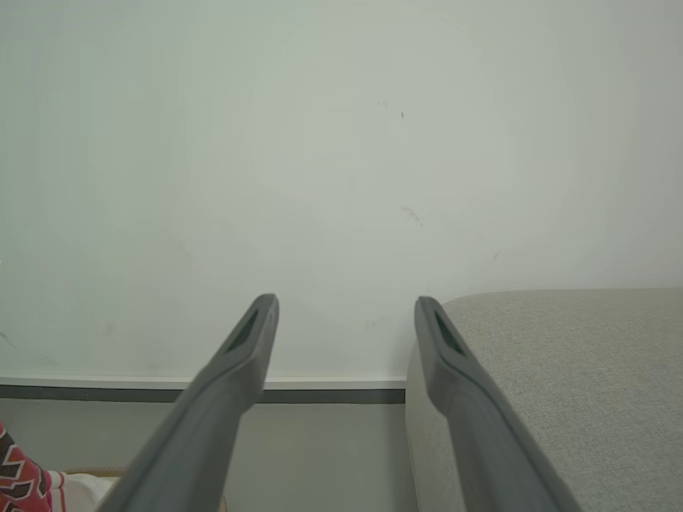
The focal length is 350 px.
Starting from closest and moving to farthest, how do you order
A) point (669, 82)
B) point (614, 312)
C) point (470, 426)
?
point (470, 426) < point (614, 312) < point (669, 82)

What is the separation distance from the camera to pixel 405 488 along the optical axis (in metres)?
0.566

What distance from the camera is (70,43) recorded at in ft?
1.843

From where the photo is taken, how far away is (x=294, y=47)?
549mm

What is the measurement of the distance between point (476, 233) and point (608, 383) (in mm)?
364

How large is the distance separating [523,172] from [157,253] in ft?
2.228

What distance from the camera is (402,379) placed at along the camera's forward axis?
74.0 cm

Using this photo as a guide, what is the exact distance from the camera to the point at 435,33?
1.744 feet

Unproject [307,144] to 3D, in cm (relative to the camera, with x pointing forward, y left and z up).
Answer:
(59.4, 5.7, 18.5)

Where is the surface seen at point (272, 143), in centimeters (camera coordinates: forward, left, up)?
(59.7, 11.6, 18.7)

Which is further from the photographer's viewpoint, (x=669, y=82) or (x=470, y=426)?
(x=669, y=82)

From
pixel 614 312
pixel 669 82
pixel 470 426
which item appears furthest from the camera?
pixel 669 82

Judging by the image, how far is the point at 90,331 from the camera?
2.433 feet

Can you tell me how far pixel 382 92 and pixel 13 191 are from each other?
69.3 cm

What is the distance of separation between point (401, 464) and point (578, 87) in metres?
0.706

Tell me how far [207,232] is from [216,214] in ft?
0.131

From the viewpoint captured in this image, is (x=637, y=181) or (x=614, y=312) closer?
(x=614, y=312)

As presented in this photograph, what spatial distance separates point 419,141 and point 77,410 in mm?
935

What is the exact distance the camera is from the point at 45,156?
0.622 m

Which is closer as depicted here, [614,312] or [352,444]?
[614,312]

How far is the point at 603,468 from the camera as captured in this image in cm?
23.2

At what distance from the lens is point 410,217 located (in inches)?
24.55

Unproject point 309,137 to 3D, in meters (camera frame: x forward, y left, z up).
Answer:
(0.590, 0.054, 0.194)
